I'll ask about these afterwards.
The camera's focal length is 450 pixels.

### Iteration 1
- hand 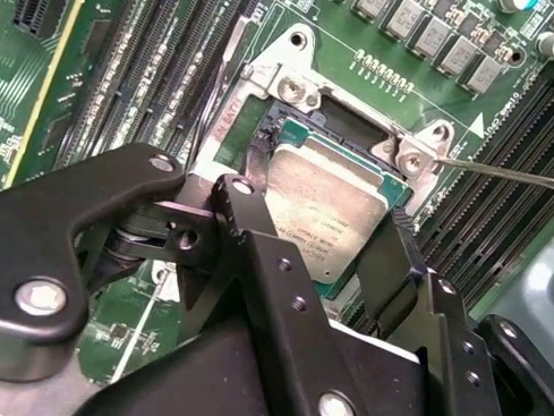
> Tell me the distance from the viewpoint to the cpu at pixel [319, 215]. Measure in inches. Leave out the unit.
5.8
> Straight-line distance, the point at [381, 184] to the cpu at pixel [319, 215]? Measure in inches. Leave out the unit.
0.9
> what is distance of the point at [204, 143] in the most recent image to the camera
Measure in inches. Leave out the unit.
5.8

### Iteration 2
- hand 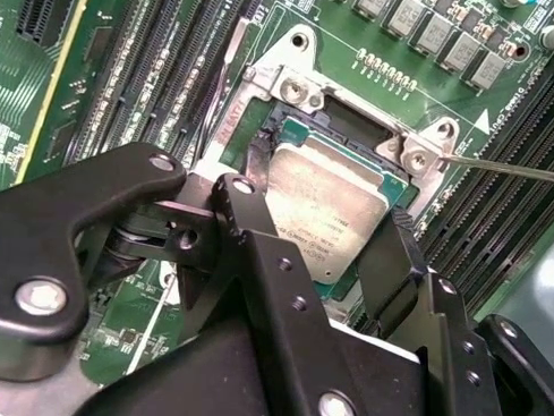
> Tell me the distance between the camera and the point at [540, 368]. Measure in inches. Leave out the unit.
4.0
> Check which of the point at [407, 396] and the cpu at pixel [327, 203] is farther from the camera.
cpu at pixel [327, 203]
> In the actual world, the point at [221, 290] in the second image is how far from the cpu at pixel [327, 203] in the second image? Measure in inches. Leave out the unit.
2.3
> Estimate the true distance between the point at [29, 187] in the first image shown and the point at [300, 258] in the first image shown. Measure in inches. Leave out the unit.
2.1
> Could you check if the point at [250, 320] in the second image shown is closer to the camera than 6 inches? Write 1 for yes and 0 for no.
1
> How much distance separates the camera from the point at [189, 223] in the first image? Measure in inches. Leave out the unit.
4.3
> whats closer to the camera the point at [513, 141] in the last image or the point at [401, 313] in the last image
point at [401, 313] in the last image
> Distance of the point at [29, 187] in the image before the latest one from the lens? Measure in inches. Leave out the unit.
3.2
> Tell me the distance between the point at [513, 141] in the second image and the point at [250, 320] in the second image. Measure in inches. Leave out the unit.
4.5
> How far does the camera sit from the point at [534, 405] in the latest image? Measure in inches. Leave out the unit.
3.8
